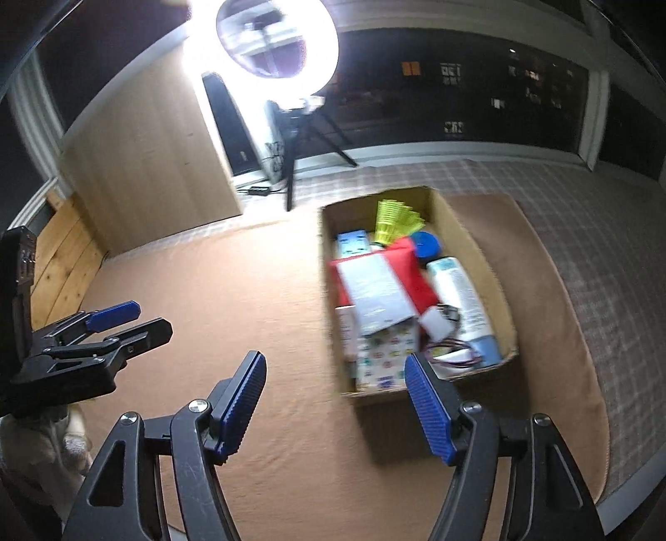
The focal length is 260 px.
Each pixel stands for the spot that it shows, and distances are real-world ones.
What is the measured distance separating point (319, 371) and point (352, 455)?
100mm

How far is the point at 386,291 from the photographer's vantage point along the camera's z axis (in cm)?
24.3

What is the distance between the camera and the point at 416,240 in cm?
32.4

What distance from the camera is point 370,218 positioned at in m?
0.361

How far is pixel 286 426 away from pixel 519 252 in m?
0.381

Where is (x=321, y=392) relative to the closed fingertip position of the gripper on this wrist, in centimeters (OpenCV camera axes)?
(-1.4, 7.3, 13.1)

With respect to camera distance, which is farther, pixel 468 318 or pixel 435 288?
pixel 435 288

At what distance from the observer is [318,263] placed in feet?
1.213

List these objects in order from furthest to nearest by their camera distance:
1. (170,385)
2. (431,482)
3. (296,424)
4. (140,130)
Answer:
(140,130), (170,385), (296,424), (431,482)

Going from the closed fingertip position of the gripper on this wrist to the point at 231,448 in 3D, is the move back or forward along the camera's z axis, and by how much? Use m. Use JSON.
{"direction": "back", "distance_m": 0.065}

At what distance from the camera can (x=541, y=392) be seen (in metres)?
0.194

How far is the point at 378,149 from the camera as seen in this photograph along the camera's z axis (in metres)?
0.521

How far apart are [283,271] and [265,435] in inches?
9.01

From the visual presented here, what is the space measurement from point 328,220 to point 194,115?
1.146 ft

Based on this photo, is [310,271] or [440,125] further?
[440,125]

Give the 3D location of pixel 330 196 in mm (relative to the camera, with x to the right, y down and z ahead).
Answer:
(-7, -178, 473)

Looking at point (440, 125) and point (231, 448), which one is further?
point (440, 125)

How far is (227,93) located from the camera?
0.394 meters

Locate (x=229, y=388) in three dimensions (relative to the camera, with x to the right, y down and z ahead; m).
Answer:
(-0.037, 0.035, 0.082)

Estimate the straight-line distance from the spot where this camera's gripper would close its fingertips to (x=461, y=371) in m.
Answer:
0.122

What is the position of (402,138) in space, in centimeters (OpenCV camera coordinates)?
(15.7, -34.8, 50.7)

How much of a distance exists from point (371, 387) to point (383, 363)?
0.082 feet

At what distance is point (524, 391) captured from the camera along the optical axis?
0.201m

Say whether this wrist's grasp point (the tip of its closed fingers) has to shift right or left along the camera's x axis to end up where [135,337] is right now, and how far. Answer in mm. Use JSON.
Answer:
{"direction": "left", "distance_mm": 128}

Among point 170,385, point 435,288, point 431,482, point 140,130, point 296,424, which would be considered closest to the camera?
point 431,482

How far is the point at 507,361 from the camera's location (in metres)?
0.172

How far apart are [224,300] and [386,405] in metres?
0.276
